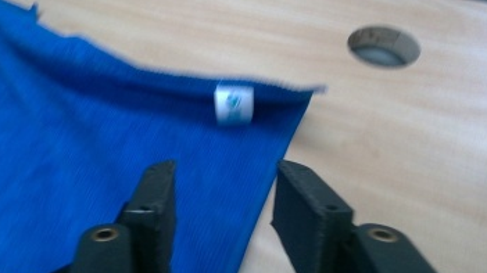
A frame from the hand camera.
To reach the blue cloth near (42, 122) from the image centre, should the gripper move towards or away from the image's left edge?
Towards
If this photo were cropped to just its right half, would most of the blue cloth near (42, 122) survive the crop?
No
